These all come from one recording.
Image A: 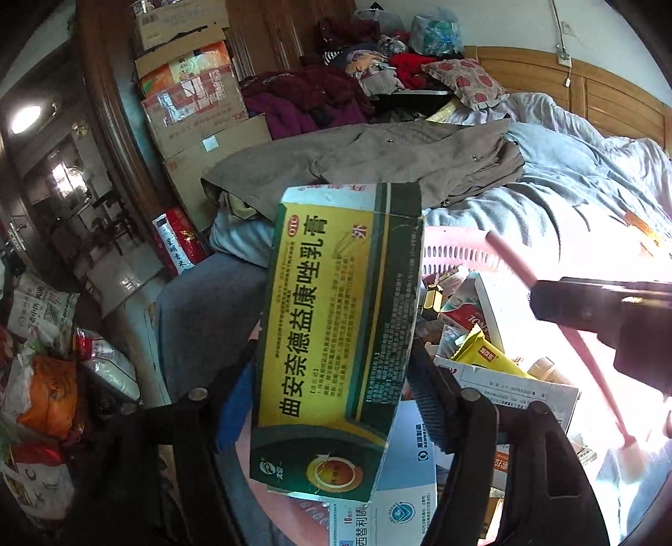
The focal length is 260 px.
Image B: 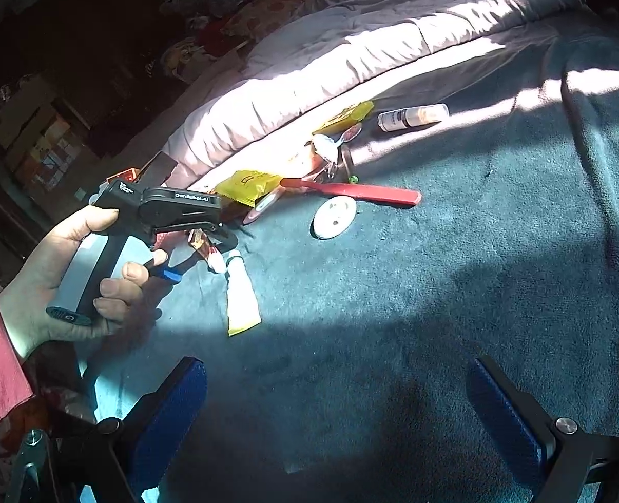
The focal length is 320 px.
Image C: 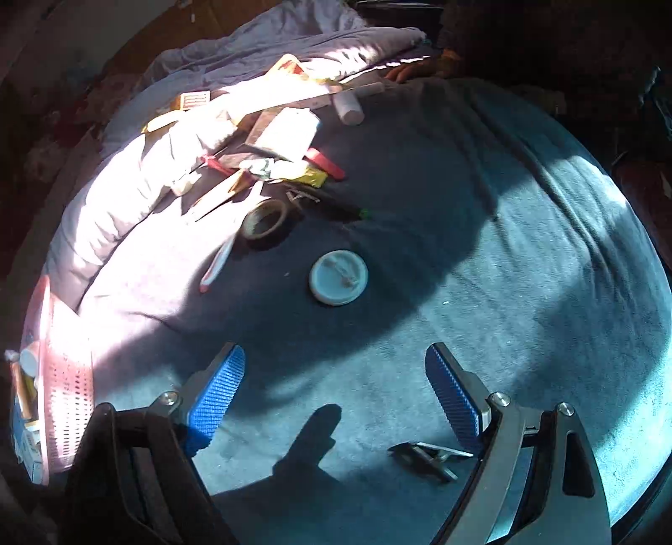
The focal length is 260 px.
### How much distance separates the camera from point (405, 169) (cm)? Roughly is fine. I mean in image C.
Roughly 23 cm

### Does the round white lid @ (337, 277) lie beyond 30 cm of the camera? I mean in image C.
No

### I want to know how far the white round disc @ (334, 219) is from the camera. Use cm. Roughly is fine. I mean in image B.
Roughly 27 cm

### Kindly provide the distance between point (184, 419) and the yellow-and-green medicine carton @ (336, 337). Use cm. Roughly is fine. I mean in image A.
Roughly 6 cm

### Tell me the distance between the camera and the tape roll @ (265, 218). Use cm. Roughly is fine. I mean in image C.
Roughly 25 cm

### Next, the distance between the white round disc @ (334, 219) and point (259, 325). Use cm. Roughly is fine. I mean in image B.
Roughly 11 cm

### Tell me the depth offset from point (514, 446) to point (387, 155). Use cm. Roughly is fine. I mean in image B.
Roughly 24 cm

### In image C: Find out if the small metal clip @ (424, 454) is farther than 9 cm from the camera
Yes

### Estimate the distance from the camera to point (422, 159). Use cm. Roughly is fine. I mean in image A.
Roughly 46 cm

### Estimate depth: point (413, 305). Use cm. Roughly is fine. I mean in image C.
Roughly 18 cm

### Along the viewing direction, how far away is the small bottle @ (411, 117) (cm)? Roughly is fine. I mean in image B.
Roughly 29 cm

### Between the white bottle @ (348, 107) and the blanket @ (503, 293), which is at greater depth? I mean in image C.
The white bottle

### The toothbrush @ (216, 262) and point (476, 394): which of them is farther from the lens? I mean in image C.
The toothbrush @ (216, 262)

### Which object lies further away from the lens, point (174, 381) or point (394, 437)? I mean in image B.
Point (394, 437)

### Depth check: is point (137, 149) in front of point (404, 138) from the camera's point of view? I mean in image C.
No

